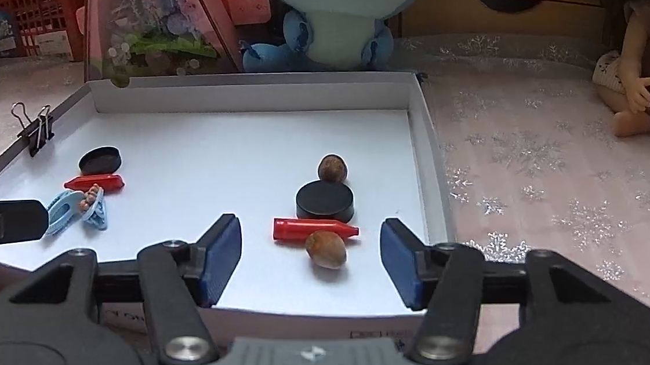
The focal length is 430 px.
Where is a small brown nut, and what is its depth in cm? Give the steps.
Location: (325, 247)
Edge pixels: (306, 249), (345, 249)
Apparent size = 345 - 306 = 39 px
Physical size: about 2.0 cm
Depth = focal length * physical size / apparent size = 430 * 2.0 / 39 = 22.1 cm
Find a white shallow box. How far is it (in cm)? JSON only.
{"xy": [205, 147], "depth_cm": 32.3}
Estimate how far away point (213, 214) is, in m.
0.256
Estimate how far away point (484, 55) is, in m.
0.420
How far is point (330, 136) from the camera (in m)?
0.327
